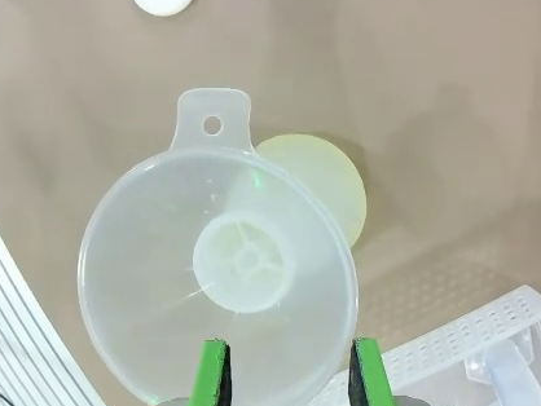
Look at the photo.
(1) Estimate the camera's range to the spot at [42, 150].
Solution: 40.8 centimeters
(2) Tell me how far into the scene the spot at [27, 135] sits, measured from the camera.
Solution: 40.9 centimeters
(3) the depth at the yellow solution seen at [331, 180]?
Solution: 34.7 centimeters
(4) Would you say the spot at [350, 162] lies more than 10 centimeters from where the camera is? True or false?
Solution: True
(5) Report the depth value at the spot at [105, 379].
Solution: 44.0 centimeters
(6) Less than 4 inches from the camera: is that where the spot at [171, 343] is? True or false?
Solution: False
